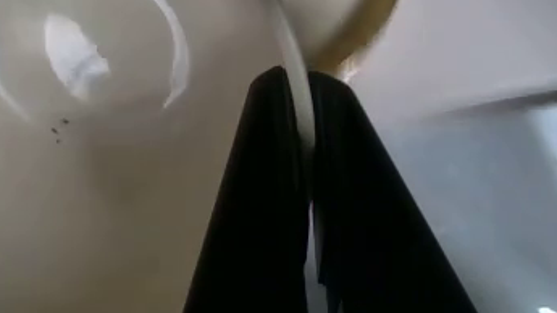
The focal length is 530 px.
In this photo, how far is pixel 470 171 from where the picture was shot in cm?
63.7

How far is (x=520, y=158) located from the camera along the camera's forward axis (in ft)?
2.049

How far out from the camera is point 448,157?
0.640m

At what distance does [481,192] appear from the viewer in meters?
0.633

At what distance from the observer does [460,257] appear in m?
0.640

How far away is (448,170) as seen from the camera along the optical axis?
642 millimetres

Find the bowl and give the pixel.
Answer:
(37, 55)

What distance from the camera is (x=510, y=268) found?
2.056 feet

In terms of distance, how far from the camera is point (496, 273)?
630mm
